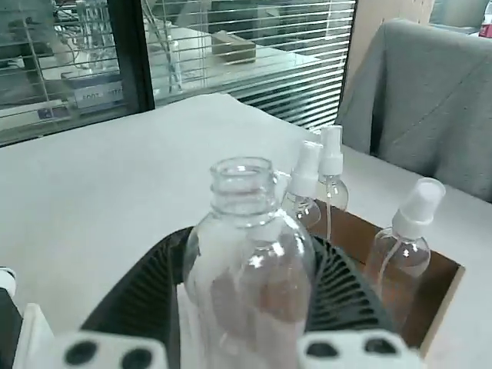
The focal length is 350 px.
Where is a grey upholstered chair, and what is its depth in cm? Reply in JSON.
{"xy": [430, 101], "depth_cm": 52.5}
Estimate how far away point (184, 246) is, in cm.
11.9
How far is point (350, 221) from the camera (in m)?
0.374
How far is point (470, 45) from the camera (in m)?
0.447
